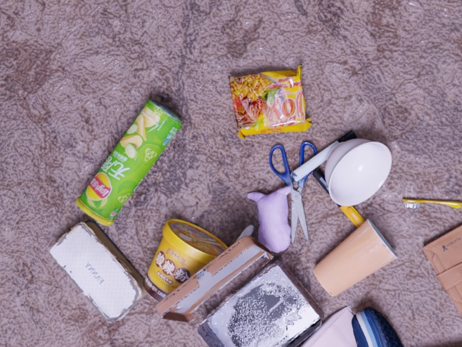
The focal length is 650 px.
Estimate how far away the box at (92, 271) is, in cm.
109.7
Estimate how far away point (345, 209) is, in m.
1.057
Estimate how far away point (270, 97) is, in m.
1.043
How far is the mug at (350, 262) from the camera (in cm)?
104.3
